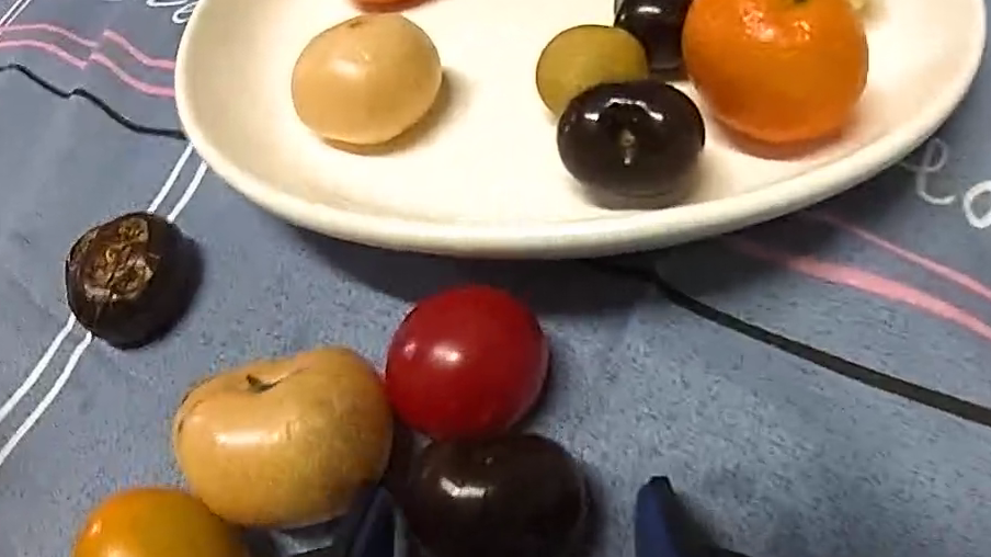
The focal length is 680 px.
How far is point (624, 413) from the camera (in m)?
0.136
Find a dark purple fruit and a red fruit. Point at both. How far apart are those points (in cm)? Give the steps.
Dark purple fruit: at (498, 512), depth ~ 11.0 cm
Red fruit: at (467, 364), depth ~ 12.4 cm
Gap in the image plane ~ 2.5 cm
Depth gap = 12.4 - 11.0 = 1.4 cm
Straight-line distance = sqrt(gap in the image plane**2 + depth gap**2) = sqrt(2.5**2 + 1.4**2) = 2.9 cm
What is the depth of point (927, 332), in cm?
12.8
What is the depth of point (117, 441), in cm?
15.8
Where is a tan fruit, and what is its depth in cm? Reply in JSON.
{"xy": [278, 439], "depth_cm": 11.7}
